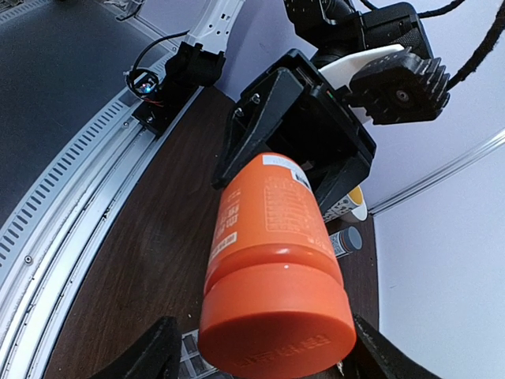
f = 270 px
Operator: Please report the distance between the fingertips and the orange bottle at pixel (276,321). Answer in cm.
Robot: Close to 3.5 centimeters.
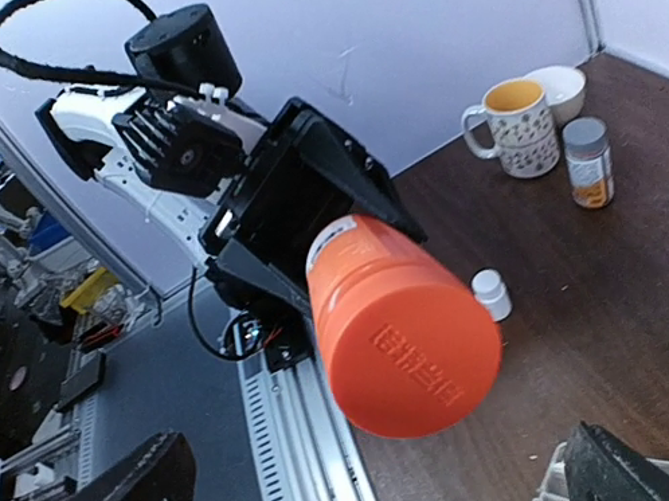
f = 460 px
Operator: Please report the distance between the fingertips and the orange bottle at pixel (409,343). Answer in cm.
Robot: Close to 3.5 centimeters.
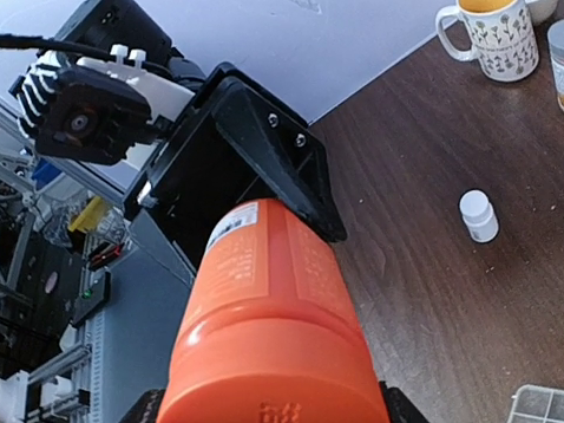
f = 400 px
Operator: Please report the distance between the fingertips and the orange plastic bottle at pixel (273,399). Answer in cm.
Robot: Close to 3.0 centimeters.
